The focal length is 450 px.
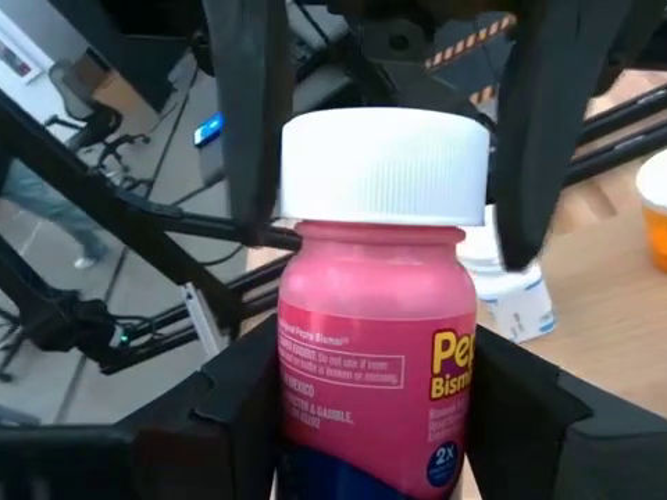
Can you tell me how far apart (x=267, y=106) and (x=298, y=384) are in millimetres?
54

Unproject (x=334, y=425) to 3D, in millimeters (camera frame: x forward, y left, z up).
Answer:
(76, 0, -30)

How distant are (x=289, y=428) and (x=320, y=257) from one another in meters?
0.03

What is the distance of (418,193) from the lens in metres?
0.07

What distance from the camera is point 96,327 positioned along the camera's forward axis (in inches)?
27.32

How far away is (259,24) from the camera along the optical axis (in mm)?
90

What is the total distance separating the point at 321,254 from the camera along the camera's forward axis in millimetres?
79

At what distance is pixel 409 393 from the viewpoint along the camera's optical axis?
0.244 feet

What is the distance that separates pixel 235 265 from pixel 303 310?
2.210 ft

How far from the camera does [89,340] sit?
0.69 m

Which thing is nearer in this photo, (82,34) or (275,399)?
(275,399)

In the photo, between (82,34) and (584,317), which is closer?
(584,317)

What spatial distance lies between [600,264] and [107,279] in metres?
2.87

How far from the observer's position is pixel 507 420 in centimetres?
7.4

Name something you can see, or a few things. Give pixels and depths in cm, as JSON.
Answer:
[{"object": "white cap", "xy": [388, 165], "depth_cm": 7.2}]

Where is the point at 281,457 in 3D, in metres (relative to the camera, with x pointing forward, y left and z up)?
(0.083, 0.010, -0.039)

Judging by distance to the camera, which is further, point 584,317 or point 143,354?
point 143,354

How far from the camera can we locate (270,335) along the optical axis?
90 mm
